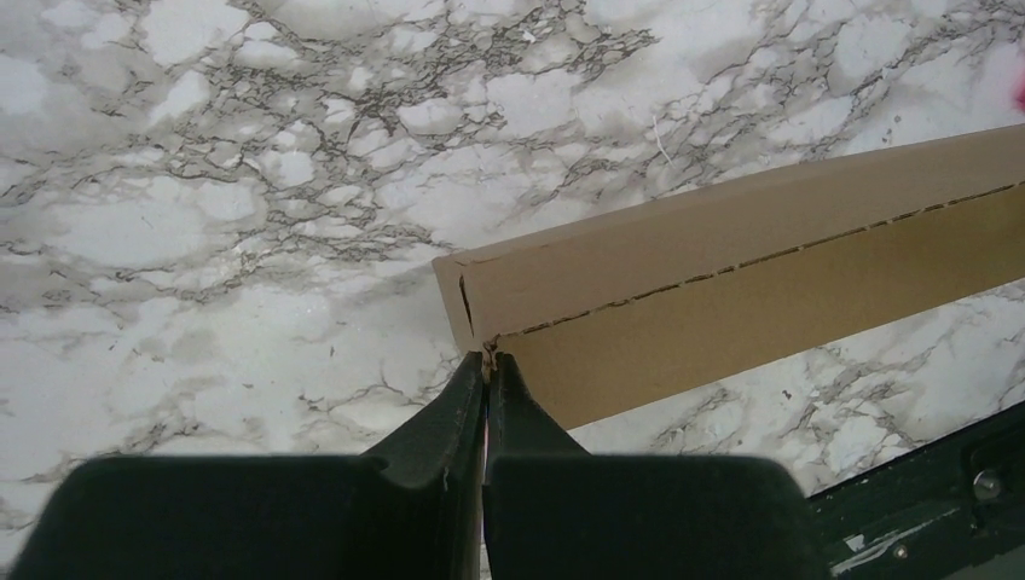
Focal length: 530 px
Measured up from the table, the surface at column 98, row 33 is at 0.00 metres.
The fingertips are 0.20 metres off the table.
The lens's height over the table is 0.35 metres.
